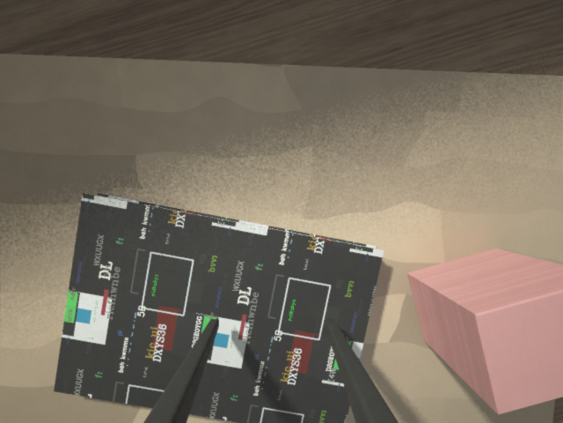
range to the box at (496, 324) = 12.2 centimeters
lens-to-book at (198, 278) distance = 17.0 centimeters
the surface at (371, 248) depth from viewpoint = 17.1 centimeters
